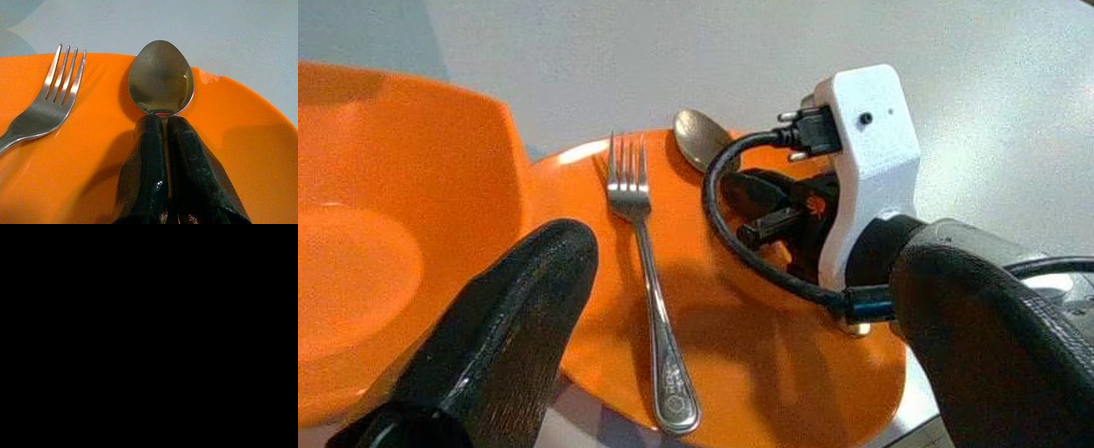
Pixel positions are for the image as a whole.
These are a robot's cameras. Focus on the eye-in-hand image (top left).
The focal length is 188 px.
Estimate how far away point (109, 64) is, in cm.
12.6
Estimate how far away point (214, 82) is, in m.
0.117
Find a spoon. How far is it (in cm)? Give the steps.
Pixel: (161, 77)
Opposite edges: (136, 56), (185, 106)
Span in the image = sqrt((185 - 136)^2 + (106 - 56)^2) = 70 px
True span ≈ 4.5 cm
Distance = focal length * true span / span in the image = 188 * 4.5 / 70 = 12.1 cm
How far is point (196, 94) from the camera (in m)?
0.115
